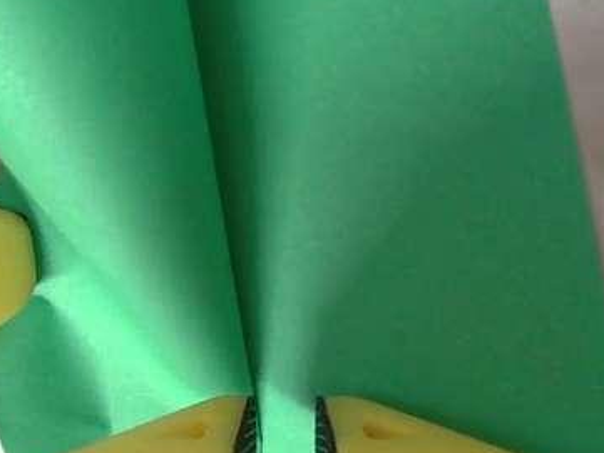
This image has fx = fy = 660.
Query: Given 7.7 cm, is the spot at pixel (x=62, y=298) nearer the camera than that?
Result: No.
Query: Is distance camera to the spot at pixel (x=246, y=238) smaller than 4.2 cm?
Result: No.
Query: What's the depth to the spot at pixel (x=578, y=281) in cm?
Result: About 7.1 cm.
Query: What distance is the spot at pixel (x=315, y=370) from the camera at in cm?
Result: About 9.6 cm.
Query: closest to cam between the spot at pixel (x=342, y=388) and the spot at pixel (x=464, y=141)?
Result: The spot at pixel (x=464, y=141).
